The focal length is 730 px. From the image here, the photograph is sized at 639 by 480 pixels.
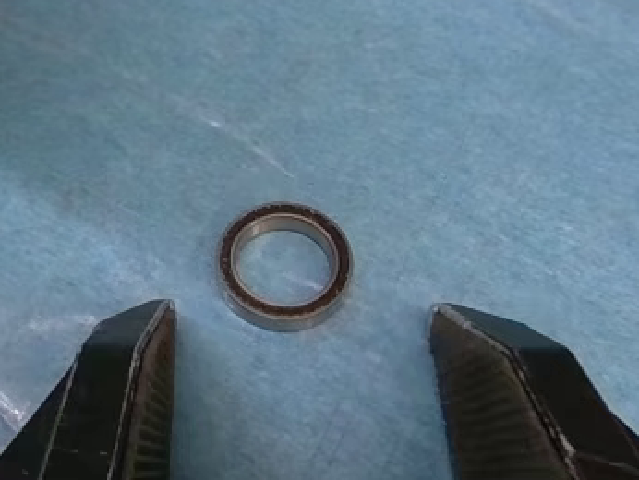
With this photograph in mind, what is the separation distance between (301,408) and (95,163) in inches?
2.12

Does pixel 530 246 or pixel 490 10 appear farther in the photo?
pixel 490 10

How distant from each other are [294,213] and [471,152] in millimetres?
35

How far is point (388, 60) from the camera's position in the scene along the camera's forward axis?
140 mm

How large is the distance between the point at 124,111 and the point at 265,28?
3.3cm

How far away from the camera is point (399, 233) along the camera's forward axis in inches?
4.72

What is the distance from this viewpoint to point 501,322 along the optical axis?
4.01 inches

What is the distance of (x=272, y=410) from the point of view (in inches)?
3.97

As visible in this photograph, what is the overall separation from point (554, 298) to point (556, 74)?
48 mm

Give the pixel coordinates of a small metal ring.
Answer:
[289,263]

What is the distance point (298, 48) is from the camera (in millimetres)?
139

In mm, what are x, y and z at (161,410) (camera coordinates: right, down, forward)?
(-21, 22, 92)

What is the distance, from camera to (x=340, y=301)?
0.11 m

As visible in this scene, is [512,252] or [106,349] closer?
[106,349]

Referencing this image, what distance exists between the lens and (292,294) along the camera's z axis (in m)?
0.11

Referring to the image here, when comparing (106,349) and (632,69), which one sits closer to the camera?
(106,349)

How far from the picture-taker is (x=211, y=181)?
120 mm

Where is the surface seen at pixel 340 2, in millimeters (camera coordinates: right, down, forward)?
(4, -47, 147)
